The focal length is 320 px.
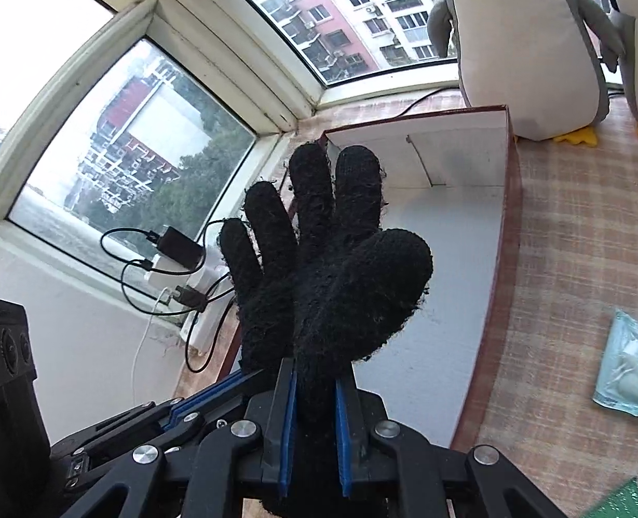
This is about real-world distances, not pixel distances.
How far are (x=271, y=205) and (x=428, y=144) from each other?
0.645 ft

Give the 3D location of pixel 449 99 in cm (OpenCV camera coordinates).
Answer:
(18.3, -22.9, 38.7)

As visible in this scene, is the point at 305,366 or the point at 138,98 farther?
the point at 138,98

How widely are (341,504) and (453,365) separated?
0.168 m

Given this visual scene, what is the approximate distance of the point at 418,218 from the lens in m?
0.325

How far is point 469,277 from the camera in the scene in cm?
26.3

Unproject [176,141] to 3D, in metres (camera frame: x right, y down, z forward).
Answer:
(-0.233, -0.198, 0.470)

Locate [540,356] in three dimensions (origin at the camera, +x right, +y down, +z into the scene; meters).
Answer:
(0.174, 0.072, 0.199)

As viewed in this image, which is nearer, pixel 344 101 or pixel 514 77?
pixel 514 77

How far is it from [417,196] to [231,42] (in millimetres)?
392

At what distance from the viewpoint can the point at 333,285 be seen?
0.367 feet

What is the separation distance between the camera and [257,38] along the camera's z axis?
1.409ft

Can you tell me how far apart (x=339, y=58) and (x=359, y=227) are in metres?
0.485

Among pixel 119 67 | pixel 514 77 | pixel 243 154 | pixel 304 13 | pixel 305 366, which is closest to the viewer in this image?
pixel 305 366

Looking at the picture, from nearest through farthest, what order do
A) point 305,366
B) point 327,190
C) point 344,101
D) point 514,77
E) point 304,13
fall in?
point 305,366 → point 327,190 → point 514,77 → point 304,13 → point 344,101

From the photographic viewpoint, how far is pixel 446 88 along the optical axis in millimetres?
399

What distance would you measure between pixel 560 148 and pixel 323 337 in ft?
1.111

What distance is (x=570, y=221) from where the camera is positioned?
0.745 ft

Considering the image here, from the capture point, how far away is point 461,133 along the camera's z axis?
0.249m

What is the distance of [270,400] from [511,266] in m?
0.199

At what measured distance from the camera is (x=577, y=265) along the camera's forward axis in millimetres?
209

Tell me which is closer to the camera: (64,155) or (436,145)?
(436,145)

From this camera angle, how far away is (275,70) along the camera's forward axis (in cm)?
48.2
